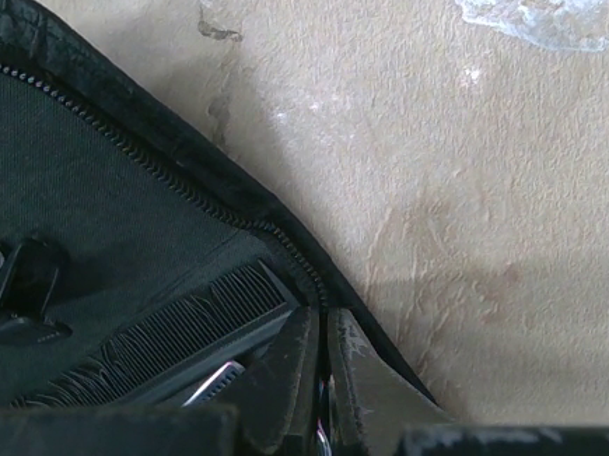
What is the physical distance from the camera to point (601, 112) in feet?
0.416

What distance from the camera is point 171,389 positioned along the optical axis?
0.170m

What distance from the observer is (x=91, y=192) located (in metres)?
0.155

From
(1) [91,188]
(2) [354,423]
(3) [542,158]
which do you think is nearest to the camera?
(2) [354,423]

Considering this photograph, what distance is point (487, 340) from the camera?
0.146 meters

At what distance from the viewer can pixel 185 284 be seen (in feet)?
0.529

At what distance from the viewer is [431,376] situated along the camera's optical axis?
15.4 centimetres

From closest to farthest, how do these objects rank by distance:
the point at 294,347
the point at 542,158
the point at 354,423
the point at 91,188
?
1. the point at 354,423
2. the point at 294,347
3. the point at 542,158
4. the point at 91,188

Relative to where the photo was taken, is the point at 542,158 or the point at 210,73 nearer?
the point at 542,158

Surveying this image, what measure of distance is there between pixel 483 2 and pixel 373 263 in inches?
2.61

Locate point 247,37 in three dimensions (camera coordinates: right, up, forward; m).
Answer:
(-0.014, 0.048, 0.152)

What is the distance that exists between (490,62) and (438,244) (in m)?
0.044

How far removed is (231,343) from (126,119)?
0.206 ft

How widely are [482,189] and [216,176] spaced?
0.064 metres

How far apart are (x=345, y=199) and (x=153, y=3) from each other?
7.2cm

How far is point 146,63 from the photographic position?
0.164m

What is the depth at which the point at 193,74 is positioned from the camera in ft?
0.524

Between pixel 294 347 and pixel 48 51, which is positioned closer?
pixel 294 347

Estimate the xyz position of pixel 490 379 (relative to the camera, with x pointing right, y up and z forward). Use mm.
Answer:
(46, -37, 148)

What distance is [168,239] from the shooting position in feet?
0.519

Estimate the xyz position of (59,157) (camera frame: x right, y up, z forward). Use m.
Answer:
(-0.059, 0.017, 0.150)

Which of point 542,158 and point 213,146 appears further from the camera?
point 213,146

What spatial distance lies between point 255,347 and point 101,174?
58mm
